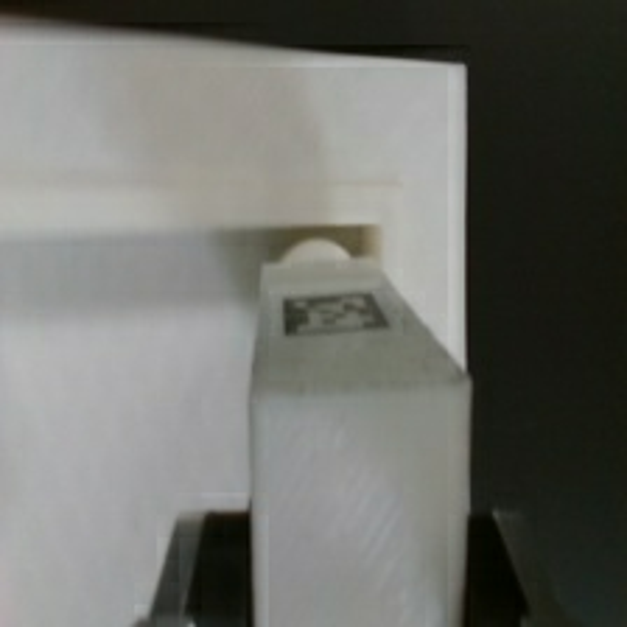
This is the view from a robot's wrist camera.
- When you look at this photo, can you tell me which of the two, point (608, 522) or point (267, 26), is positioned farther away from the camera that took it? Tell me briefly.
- Measured from the camera, the farther of point (608, 522) and point (267, 26) is point (608, 522).
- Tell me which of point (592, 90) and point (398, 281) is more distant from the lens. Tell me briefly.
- Seen from the camera, of point (592, 90) and point (398, 281) the further one is point (592, 90).
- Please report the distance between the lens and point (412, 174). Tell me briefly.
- Point (412, 174) sits 131 mm from the camera.
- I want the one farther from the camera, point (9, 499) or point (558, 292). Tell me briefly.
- Ranking point (9, 499) and point (558, 292) by depth, the farther comes out as point (558, 292).
